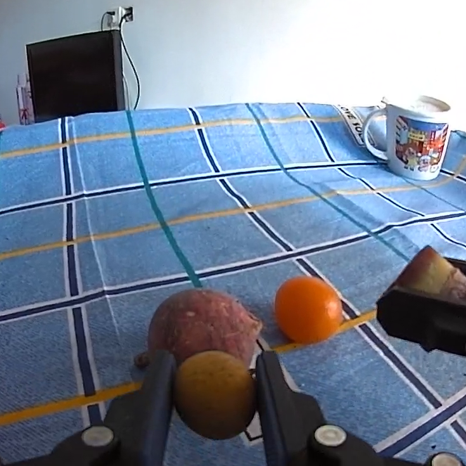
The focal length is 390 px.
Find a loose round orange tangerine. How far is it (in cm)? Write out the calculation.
Position in the image: (308, 309)
Edge pixels: (274, 315), (342, 303)
Size in the image = sqrt((342 - 274)^2 + (315 - 303)^2) = 69 px
Physical size ≈ 3.7 cm
Distance = focal length * physical size / size in the image = 390 * 3.7 / 69 = 20.9 cm
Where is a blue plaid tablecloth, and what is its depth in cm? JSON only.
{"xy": [162, 187], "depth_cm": 37.7}
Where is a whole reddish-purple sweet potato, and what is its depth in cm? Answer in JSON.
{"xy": [201, 330], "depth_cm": 15.4}
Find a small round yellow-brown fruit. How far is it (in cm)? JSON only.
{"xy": [216, 394], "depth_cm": 10.5}
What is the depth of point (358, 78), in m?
1.07
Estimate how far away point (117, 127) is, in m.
0.41
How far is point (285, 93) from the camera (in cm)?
124.7
